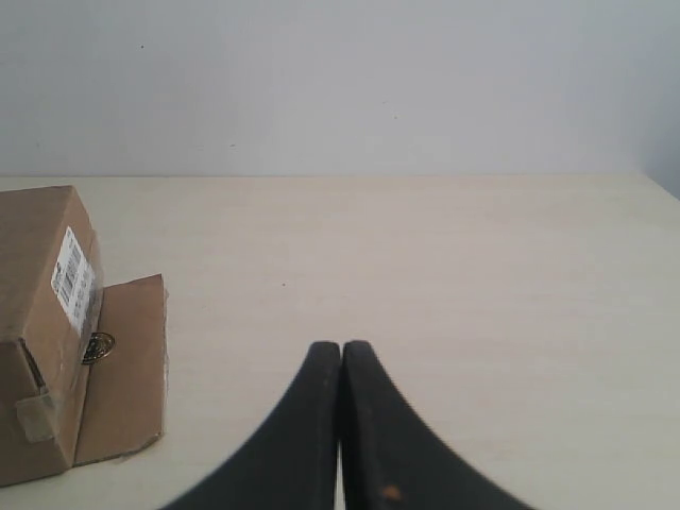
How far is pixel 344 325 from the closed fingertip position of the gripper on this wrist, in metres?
0.318

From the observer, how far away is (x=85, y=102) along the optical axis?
2.165ft

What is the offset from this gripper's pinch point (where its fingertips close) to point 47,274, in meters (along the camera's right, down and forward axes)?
(-0.175, -0.009, 0.195)

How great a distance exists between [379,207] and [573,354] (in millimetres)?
283

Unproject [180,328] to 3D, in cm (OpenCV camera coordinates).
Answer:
(-13.0, 7.8, 43.1)

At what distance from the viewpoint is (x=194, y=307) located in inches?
17.99

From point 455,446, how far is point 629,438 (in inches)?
4.51

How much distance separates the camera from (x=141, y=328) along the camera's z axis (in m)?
0.424

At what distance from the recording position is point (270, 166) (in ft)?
2.323

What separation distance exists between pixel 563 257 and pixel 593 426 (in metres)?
0.219

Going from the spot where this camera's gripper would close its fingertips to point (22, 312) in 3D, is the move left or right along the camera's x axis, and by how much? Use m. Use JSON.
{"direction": "left", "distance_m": 0.167}

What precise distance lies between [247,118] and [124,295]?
0.981ft

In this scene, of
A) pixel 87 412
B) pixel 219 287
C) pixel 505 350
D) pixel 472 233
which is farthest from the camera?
pixel 472 233

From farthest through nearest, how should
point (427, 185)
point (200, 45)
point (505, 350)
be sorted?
1. point (427, 185)
2. point (200, 45)
3. point (505, 350)

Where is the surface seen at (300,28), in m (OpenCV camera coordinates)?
(-0.045, -0.241, 0.615)

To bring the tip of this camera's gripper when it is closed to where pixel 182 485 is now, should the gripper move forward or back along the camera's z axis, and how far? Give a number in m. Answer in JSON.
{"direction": "forward", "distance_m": 0.190}

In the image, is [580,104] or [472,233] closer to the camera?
[472,233]

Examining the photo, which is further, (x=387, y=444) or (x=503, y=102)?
(x=503, y=102)

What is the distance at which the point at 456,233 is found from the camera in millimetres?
574

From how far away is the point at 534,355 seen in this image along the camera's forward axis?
0.407m

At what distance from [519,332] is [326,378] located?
1.219ft

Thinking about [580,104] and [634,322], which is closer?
[634,322]

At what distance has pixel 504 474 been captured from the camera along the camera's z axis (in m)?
0.318

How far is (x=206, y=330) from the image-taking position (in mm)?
429

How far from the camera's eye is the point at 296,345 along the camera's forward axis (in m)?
0.414

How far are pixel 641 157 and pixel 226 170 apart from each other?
0.558 metres

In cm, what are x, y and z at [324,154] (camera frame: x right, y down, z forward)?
(-1.8, -10.6, 69.9)
